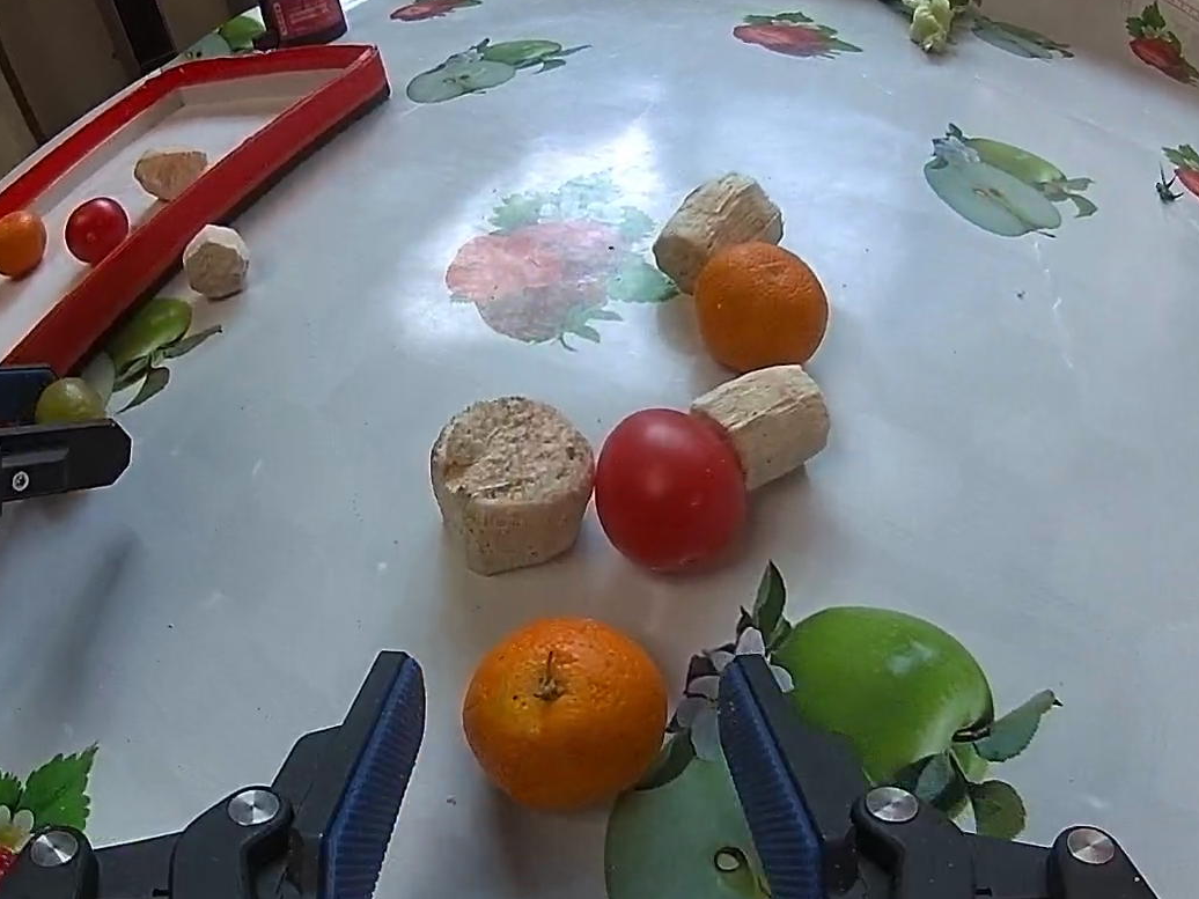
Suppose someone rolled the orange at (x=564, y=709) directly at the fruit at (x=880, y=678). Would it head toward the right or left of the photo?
right
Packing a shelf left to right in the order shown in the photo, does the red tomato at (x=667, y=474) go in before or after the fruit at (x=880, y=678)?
before
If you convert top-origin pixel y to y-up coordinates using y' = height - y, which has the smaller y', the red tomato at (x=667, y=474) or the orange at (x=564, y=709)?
the orange
